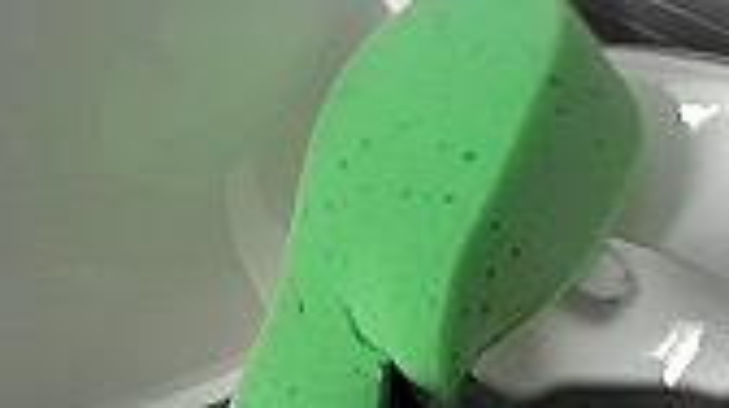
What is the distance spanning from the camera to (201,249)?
239 millimetres

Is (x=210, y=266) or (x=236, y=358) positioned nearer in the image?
(x=210, y=266)

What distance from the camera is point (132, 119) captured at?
0.180m

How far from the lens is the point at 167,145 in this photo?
19.4 cm

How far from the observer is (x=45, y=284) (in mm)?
201

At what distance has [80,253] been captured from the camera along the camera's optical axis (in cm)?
20.1

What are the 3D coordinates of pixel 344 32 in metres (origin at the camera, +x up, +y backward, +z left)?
(0.097, -0.210, 0.005)

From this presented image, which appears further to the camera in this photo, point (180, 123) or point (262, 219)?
point (262, 219)

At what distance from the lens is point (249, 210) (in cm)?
24.1

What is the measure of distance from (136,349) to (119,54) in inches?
7.49

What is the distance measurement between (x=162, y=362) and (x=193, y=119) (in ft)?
0.597

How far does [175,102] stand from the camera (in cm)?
18.5

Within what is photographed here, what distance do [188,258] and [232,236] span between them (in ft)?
0.095

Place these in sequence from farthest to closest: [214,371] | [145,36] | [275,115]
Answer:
1. [214,371]
2. [275,115]
3. [145,36]

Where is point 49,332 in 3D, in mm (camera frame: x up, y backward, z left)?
(-72, -217, 175)

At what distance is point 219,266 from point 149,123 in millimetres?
106

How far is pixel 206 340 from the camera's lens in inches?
11.04

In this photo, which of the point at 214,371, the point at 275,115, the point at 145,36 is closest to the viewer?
the point at 145,36

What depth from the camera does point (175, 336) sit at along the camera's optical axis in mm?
264

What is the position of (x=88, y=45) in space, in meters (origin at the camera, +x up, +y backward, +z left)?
(0.068, -0.159, 0.112)

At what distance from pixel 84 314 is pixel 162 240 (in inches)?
2.52

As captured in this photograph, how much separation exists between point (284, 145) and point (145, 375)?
0.633 ft

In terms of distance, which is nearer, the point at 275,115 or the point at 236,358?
the point at 275,115
